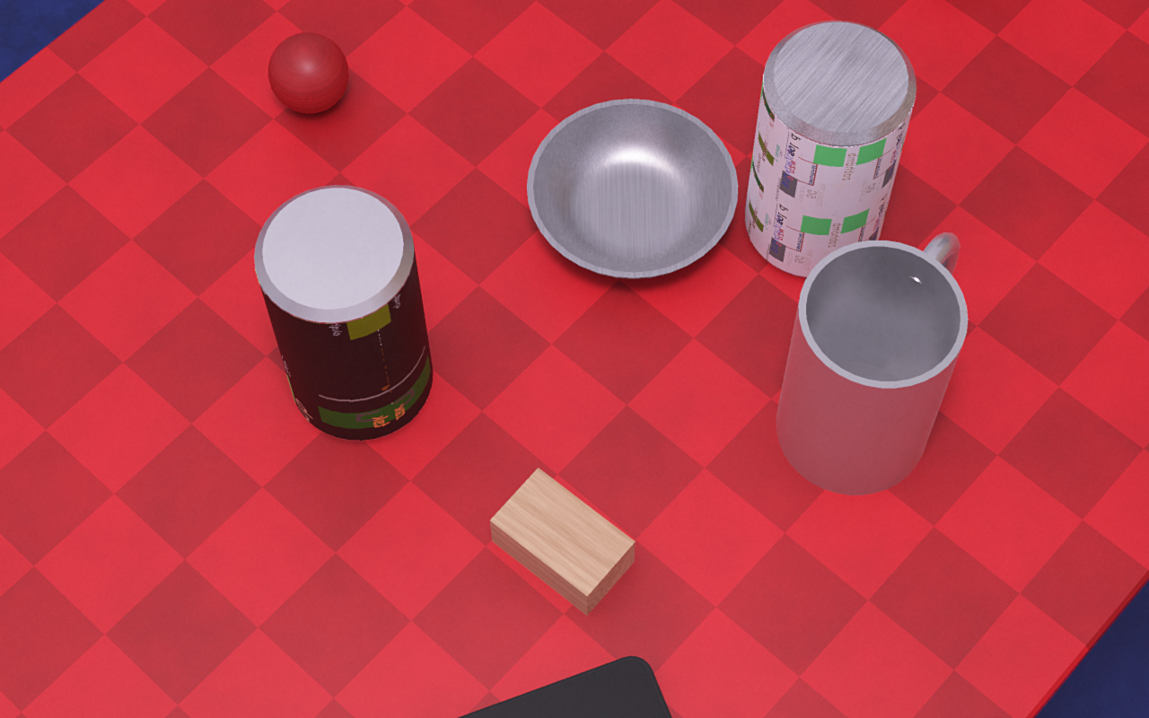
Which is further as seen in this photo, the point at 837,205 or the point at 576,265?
the point at 576,265

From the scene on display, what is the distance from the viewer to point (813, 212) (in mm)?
882

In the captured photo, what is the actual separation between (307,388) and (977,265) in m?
0.326

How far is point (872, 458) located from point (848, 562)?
52 millimetres

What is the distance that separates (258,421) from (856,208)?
291 mm

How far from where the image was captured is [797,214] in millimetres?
889

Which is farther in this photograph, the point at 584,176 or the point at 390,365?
the point at 584,176

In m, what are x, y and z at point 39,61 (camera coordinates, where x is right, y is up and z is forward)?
(-0.273, 0.152, 1.000)

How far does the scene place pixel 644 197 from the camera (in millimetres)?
955

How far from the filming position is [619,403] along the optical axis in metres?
0.909

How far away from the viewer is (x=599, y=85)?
39.02 inches

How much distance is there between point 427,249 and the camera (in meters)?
0.947

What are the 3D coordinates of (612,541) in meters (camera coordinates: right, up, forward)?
(0.017, -0.079, 0.851)

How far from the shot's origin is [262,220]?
0.955 meters

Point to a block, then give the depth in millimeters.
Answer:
(562, 541), 851 millimeters

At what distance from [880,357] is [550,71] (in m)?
0.230

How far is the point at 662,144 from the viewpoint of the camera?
96.2cm

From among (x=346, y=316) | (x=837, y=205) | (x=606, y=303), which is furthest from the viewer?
(x=606, y=303)
